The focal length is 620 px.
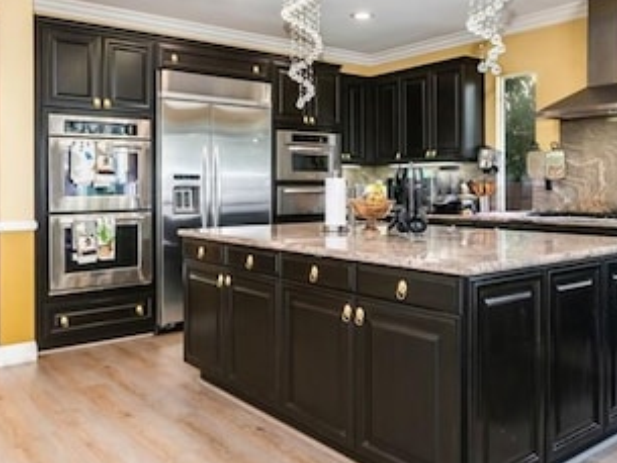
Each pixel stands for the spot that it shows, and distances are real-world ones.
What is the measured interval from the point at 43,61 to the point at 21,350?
2.07 m

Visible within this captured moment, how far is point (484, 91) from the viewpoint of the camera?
5.77 metres

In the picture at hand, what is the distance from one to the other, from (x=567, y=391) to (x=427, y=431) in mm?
678

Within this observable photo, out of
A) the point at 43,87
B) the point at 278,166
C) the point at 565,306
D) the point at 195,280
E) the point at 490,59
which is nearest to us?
the point at 565,306

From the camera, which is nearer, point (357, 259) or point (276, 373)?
point (357, 259)

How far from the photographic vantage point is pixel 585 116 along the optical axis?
4.79 m

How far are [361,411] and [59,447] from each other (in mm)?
1447

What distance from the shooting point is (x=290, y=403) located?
3.07m

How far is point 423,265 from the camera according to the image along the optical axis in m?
2.21

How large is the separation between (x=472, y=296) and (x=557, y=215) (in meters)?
3.15

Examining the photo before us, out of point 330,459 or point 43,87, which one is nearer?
point 330,459

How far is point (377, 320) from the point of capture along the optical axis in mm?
2497

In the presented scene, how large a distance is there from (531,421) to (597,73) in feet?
10.5

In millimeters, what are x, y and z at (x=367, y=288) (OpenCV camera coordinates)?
(247, 226, 2531)

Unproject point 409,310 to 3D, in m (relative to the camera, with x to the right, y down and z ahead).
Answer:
(0.39, 0.30, 2.35)

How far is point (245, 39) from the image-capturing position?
6.17 metres

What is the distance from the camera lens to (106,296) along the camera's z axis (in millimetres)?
5013

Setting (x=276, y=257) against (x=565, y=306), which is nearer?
(x=565, y=306)

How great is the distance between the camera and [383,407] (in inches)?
99.1

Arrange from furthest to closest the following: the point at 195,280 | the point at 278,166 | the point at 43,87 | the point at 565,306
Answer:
1. the point at 278,166
2. the point at 43,87
3. the point at 195,280
4. the point at 565,306

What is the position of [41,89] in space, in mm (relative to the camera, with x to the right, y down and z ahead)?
(-1944, -1053, 4663)

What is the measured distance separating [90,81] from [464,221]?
3.22 m

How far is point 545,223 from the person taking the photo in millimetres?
4482
